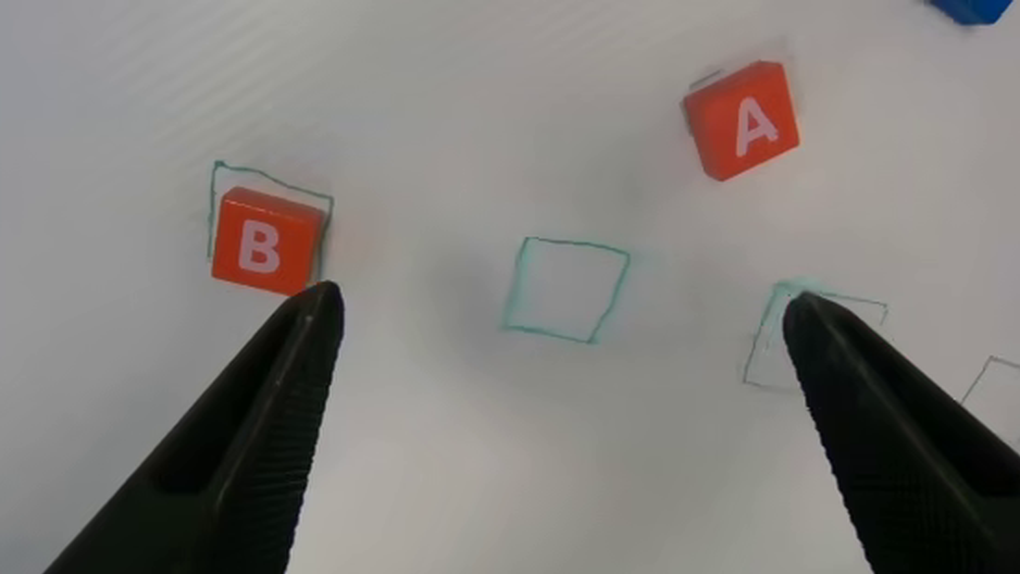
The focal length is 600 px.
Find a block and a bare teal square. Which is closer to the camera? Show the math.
Block: pixel (739, 112), depth ≈ 19.6 cm
Bare teal square: pixel (534, 241), depth ≈ 22.5 cm
Depths: 19.6 < 22.5
Closer to the camera: block
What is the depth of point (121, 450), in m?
0.243
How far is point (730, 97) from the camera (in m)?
0.194
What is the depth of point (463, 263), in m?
0.226
